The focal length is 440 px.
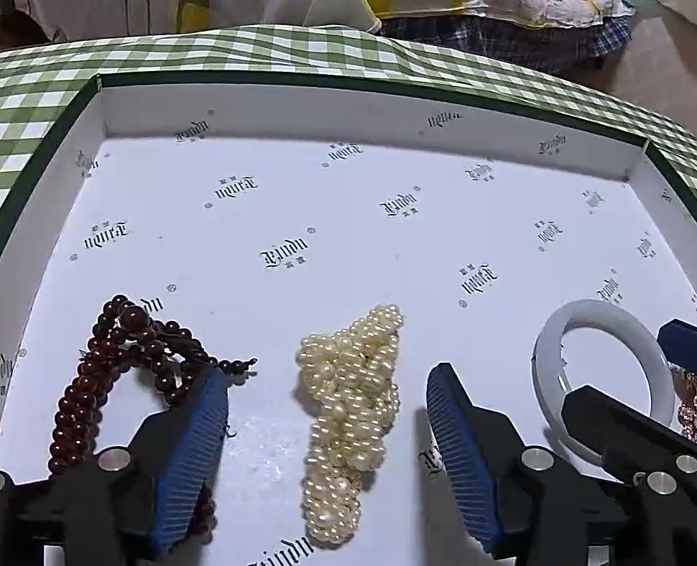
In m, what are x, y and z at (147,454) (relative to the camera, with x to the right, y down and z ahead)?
(-0.039, 0.035, 0.077)

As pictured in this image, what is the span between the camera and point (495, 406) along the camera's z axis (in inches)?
5.53

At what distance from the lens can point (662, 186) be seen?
224 mm

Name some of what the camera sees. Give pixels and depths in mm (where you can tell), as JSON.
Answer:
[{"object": "dark red beads", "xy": [91, 390], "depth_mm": 110}, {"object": "pearl strand", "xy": [346, 419]}]

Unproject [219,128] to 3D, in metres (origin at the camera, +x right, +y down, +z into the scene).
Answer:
(-0.063, -0.076, 0.203)

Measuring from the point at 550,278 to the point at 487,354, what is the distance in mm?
56

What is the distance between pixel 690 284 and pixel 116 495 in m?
0.281

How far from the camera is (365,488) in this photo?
4.61 inches

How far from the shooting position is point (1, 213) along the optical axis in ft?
0.363

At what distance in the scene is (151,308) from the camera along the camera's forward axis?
14.0 centimetres

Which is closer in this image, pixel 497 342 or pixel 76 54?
pixel 497 342

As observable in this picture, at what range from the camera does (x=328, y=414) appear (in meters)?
0.113

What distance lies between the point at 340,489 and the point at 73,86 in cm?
26.7

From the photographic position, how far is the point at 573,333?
0.166 meters

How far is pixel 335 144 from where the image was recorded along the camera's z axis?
21.4cm

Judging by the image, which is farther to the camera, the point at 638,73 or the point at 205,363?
the point at 638,73

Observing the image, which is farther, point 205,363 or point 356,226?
point 356,226

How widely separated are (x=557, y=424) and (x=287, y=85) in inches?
7.23
